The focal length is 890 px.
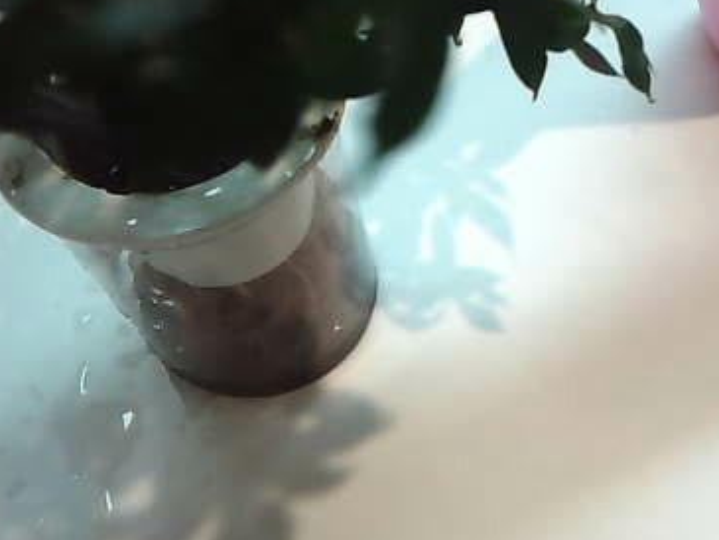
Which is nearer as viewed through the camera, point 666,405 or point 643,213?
point 666,405

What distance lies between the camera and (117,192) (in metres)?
0.267

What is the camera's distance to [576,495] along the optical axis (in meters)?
0.340

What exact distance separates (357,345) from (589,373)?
9.9 cm

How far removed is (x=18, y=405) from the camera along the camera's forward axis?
394 mm

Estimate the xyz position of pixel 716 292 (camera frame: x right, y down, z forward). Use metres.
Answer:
(0.153, 0.010, 0.370)

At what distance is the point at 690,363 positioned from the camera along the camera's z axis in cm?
35.7

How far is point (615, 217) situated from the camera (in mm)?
395

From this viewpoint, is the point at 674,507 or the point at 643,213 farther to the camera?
the point at 643,213

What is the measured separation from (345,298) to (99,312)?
120 millimetres

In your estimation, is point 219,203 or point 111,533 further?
point 111,533

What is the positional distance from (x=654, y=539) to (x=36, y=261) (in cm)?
29.4

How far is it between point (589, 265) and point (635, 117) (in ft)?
0.280

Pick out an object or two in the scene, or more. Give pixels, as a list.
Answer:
- glass pot [217, 249]

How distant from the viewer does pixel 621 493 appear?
0.337 metres

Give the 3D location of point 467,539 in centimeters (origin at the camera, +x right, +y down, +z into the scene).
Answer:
(4.1, 10.3, 33.9)

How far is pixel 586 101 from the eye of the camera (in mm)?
428

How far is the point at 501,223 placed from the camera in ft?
1.320
